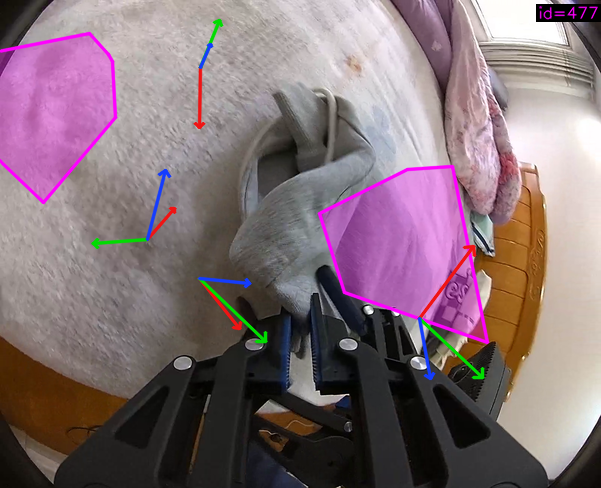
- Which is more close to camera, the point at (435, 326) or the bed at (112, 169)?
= bed at (112, 169)
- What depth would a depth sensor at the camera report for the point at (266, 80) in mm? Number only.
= 177
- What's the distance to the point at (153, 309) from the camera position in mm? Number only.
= 151
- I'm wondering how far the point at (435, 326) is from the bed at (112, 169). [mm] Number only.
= 852
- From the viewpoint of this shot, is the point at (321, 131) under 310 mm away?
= yep
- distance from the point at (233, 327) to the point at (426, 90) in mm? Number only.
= 651
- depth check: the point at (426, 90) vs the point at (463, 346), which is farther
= point at (463, 346)
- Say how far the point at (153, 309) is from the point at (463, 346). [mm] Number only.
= 1433
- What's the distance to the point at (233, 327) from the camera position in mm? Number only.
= 199
